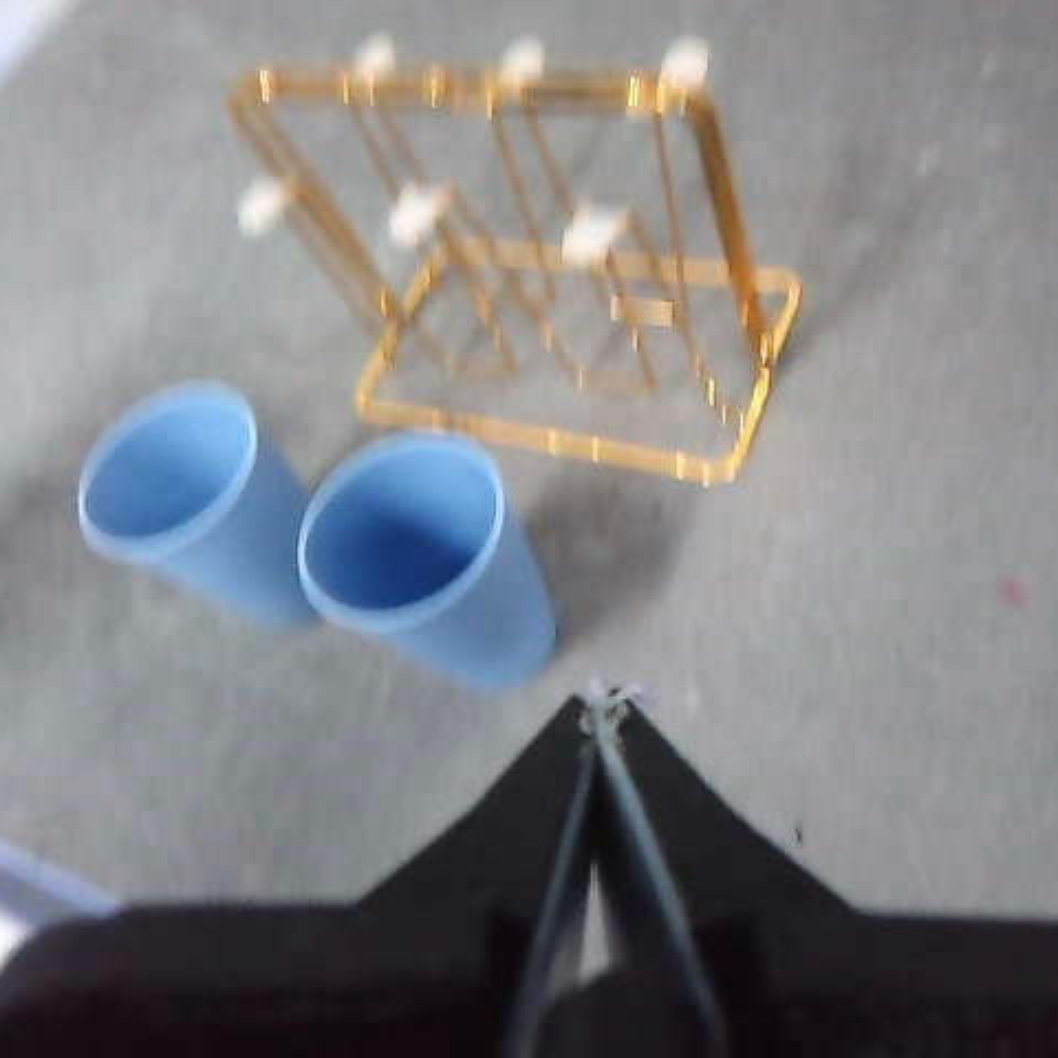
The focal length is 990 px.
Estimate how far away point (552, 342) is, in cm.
53.0
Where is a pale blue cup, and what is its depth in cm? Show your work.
Pixel: (417, 560)
Endpoints: (368, 448), (466, 684)
Apparent size = sqrt((466 - 368)^2 + (684 - 448)^2) = 256 px
Real size: about 11.0 cm
Distance from the camera = focal length * real size / apparent size = 990 * 11.0 / 256 = 42.5 cm
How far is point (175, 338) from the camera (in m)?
0.63
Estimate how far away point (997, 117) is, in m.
0.54
